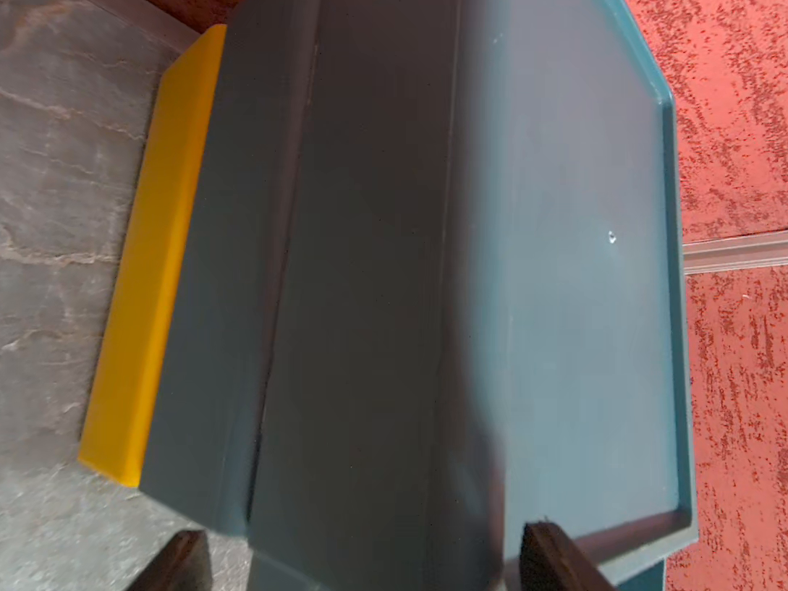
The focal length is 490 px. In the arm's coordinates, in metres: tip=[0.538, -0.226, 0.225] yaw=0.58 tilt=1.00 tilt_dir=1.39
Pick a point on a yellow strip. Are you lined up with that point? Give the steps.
Yellow strip: pixel (157, 233)
Going straight down, the gripper lands at: (51, 443)
Gap right in the image ≈ 0.019 m
Gap up in the image ≈ 0.091 m
Image right, in the arm's axes = (cos(yaw), sin(yaw)) = (cos(0.58), sin(0.58)) = (0.836, 0.548)
Image up, in the arm's axes = (-sin(yaw), cos(yaw)) = (-0.548, 0.836)
Move = gap right × image right + gap up × image up = 0.019 × (0.836, 0.548) + 0.091 × (-0.548, 0.836) = (-0.034, 0.086) m
New position = tip + move = (0.538, -0.226) + (-0.034, 0.086) = (0.504, -0.140) m
Distance to move = √((-0.034)² + 0.086²) = 0.092 m
Lined up (within 0.02 m)? 0.092 ≥ 0.02, so no
